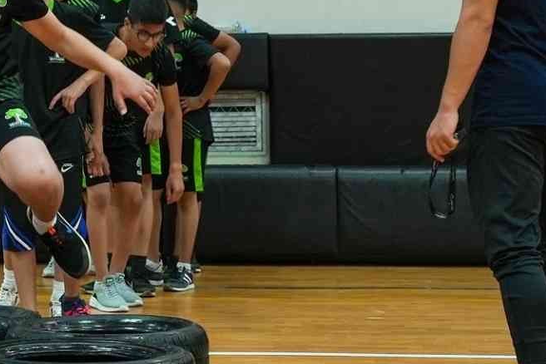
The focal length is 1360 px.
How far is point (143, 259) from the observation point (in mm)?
8612

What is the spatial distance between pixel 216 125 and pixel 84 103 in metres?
3.55

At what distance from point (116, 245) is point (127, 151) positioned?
1.80ft

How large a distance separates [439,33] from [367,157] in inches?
42.7

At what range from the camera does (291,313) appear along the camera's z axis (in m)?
7.89

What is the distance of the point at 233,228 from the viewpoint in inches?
405

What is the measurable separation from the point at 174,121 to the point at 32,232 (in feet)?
5.24

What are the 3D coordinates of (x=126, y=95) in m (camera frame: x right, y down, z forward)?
(-0.50, -0.30, 4.64)

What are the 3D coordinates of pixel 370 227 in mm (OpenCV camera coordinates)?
(724, 335, 10281)

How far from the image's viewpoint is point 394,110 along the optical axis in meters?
10.5

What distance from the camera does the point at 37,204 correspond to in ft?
15.2

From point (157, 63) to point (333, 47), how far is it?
9.94ft

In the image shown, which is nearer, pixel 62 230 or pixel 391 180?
pixel 62 230

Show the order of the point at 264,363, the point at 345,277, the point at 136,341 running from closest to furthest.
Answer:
the point at 136,341, the point at 264,363, the point at 345,277

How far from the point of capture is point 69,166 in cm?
659

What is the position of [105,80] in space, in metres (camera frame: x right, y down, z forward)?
(-0.94, -0.57, 7.62)

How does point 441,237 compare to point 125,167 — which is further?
point 441,237

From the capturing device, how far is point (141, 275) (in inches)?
337

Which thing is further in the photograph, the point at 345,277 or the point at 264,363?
the point at 345,277

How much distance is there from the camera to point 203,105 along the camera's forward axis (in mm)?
8918

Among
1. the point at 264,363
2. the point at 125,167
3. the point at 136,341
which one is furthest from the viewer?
the point at 125,167

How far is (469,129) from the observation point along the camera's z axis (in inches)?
186

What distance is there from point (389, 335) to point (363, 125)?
11.7 feet
